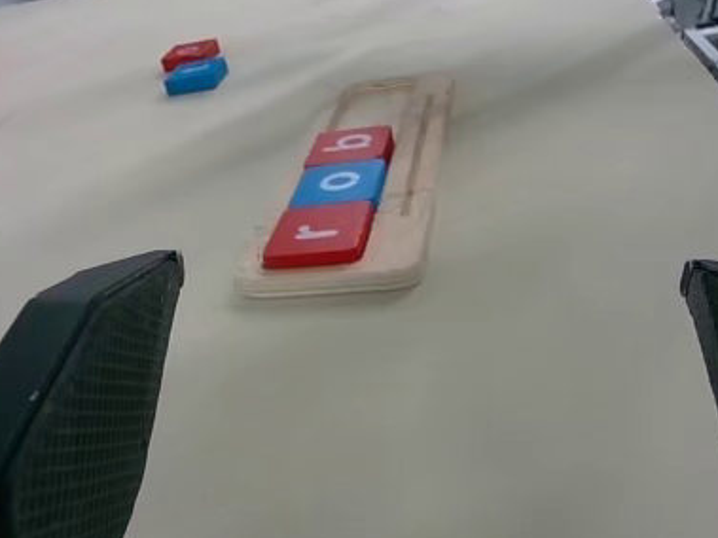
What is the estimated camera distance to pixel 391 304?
201mm

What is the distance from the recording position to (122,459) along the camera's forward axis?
0.079 m

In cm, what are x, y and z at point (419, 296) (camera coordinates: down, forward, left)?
(0.7, 20.1, -1.6)

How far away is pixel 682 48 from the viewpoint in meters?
0.306

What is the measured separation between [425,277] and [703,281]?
0.379 ft

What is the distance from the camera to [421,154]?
0.854ft

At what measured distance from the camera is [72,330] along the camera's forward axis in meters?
0.071

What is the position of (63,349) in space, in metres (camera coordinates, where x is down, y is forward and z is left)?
(0.007, 0.069, 0.027)

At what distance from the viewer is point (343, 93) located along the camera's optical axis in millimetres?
328

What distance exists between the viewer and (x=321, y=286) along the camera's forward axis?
0.209 meters

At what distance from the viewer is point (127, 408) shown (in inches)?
3.20

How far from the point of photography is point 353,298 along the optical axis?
20.6 centimetres

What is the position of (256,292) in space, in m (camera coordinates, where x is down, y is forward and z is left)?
(0.007, 0.214, 0.029)
